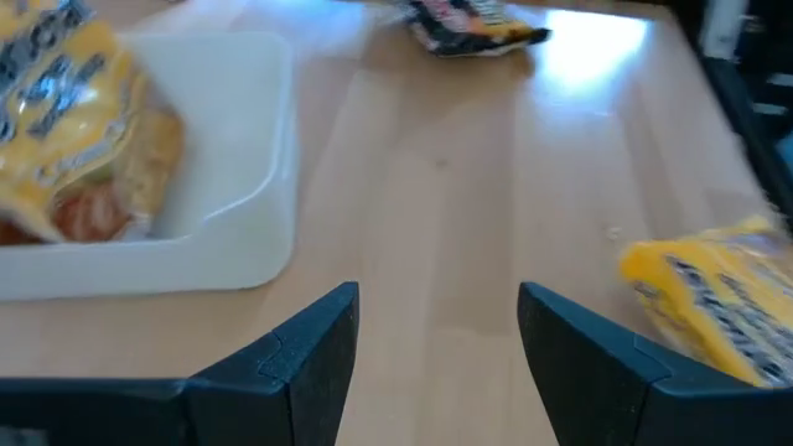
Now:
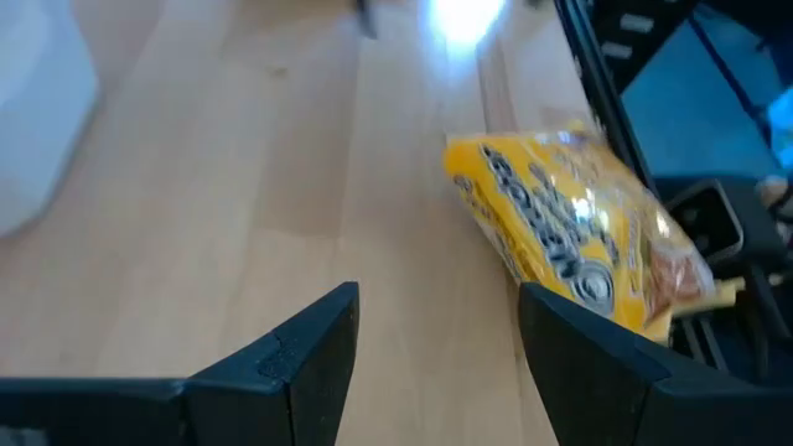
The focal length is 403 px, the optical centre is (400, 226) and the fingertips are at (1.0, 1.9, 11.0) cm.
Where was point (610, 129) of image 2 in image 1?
[786, 210]
